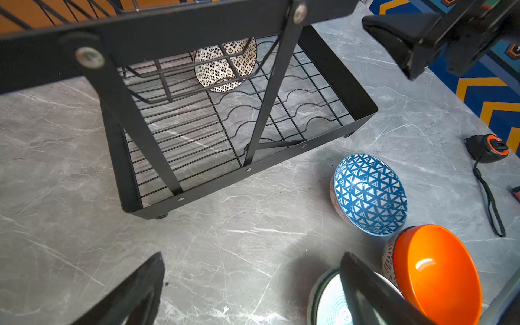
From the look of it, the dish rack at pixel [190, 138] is 32.3 centimetres from the camera.
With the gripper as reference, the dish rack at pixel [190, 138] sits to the left.
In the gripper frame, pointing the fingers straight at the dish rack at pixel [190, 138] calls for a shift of 10.8 centimetres to the left and 2.6 centimetres down.
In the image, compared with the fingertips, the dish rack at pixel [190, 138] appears higher.
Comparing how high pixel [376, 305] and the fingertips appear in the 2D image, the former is lower.
